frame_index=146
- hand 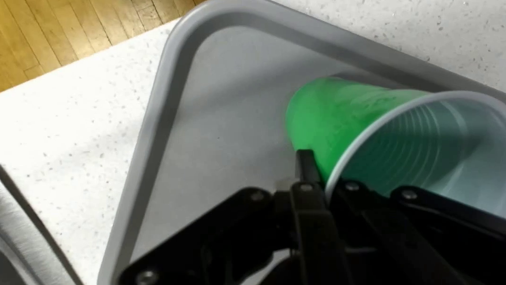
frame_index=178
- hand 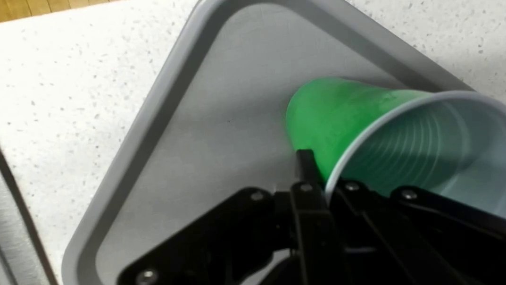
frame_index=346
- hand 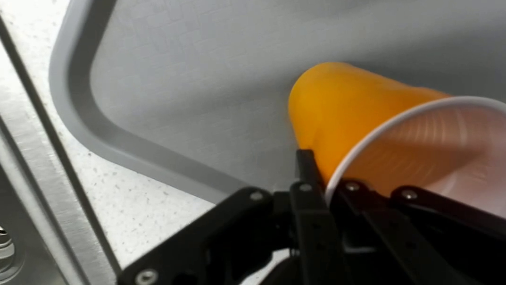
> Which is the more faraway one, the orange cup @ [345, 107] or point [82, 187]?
Point [82, 187]
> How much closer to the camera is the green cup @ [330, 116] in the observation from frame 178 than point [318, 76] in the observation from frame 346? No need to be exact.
2 in
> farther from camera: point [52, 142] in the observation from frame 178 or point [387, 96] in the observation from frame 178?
Point [52, 142] in the observation from frame 178
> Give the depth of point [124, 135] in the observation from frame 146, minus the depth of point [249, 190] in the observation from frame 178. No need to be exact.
6 in
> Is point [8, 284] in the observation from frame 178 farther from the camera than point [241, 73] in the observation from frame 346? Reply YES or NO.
YES
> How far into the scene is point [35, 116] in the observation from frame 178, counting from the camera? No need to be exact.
10 in
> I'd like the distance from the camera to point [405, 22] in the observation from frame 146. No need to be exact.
10 in
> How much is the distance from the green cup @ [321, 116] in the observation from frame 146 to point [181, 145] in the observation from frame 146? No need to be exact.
5 in
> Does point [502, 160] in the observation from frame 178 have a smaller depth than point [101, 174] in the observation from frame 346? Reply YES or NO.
YES
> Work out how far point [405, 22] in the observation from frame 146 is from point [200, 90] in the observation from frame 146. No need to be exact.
6 in
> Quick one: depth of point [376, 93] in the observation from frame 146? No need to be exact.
6 in
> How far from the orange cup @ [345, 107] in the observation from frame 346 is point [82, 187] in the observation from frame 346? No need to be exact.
8 in
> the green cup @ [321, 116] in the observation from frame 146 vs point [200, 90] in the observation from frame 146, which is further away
Point [200, 90] in the observation from frame 146
